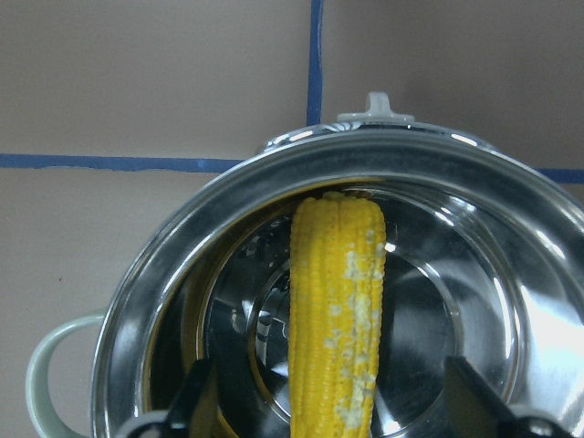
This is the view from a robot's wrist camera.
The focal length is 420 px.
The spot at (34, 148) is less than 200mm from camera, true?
no
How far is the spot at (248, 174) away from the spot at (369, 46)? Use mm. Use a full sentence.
The spot at (248, 174) and the spot at (369, 46) are 172mm apart.
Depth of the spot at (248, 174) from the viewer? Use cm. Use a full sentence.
The spot at (248, 174) sits 16.9cm from the camera.
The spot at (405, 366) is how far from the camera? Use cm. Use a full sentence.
From the lens, the spot at (405, 366) is about 27.0cm away.
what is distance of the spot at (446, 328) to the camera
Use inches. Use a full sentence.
The spot at (446, 328) appears at a camera distance of 10.5in.
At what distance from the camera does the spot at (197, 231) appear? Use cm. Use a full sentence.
Looking through the camera, the spot at (197, 231) is about 17.4cm away.
